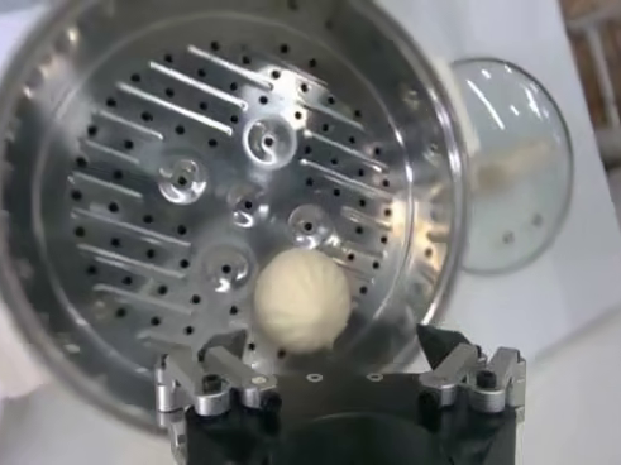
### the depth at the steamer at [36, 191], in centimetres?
About 27.3 cm from the camera.

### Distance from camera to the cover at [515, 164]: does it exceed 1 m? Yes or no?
No.

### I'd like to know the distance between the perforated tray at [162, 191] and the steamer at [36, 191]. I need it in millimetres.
Approximately 79 mm.

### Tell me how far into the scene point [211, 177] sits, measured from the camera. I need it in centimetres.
Its depth is about 31.4 cm.

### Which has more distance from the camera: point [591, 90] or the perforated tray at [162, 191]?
I'd go with point [591, 90].

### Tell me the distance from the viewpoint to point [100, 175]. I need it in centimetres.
29.3 cm or so.

